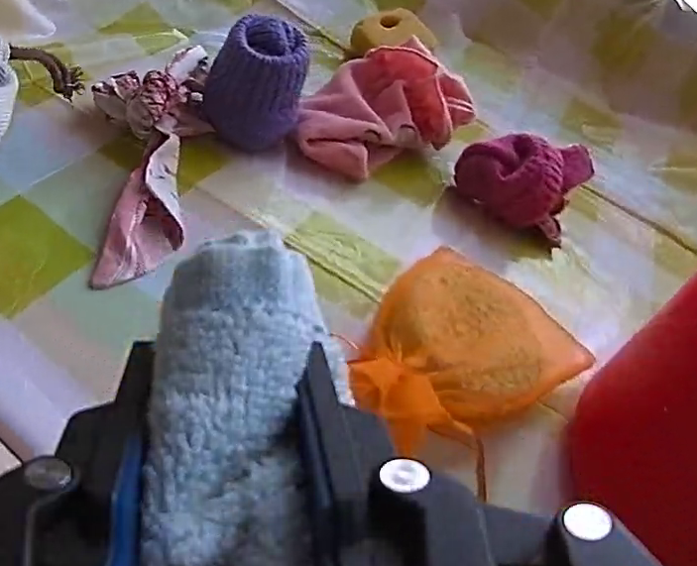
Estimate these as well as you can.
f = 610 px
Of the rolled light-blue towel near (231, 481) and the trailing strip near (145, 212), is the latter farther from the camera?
yes
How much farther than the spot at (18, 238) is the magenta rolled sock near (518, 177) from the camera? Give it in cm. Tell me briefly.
About 11.5 centimeters further away.
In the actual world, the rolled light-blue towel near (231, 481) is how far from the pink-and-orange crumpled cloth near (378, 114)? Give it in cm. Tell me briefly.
32.7 centimeters
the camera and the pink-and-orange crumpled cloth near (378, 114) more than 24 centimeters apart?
yes
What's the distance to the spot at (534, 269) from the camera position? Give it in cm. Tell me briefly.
Maybe 37.3 centimeters.
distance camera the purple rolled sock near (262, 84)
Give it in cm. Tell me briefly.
32.0 centimeters.
